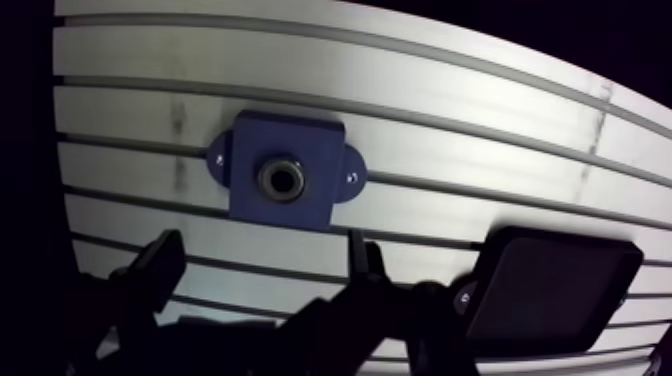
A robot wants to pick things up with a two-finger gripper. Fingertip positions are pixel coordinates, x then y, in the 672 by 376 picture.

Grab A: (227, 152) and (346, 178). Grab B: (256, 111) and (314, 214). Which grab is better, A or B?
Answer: A

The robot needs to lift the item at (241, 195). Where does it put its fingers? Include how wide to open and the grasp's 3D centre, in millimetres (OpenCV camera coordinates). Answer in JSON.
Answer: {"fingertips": [[226, 158], [347, 175]], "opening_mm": 90, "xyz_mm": [-33, -23, 277]}

